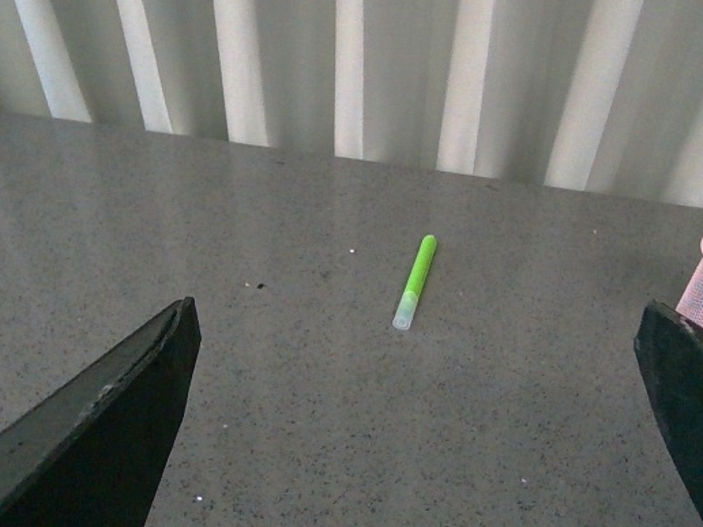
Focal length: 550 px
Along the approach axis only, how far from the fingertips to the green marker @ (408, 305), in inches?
12.1

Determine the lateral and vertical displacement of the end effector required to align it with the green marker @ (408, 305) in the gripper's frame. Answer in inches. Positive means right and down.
[1.3, 10.0]

